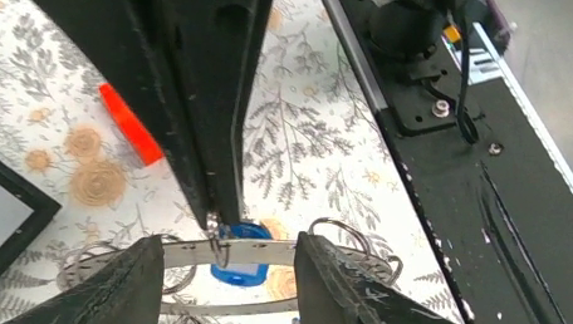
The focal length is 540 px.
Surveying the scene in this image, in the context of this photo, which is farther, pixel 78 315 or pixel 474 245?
pixel 474 245

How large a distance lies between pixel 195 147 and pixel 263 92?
334mm

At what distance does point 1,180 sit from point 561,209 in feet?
1.404

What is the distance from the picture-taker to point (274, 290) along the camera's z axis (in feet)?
1.267

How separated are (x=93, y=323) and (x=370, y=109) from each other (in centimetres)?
41.0

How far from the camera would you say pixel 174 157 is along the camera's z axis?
14.3 cm

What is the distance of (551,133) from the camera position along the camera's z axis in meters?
0.470

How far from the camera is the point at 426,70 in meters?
0.477

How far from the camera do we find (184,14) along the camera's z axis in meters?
0.107

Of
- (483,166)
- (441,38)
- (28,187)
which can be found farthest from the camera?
(441,38)

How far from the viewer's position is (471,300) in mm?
393

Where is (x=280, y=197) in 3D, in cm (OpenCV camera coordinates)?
(-0.6, 2.8, 42.4)

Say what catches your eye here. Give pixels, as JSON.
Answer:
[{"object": "blue tag", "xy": [240, 278]}]

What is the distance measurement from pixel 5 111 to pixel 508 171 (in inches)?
16.52

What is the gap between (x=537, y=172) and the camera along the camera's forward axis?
449mm

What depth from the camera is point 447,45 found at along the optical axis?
52.0 cm

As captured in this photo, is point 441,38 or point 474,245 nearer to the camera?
point 474,245

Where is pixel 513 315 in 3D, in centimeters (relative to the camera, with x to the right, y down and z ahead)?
(15.7, 10.8, 39.0)
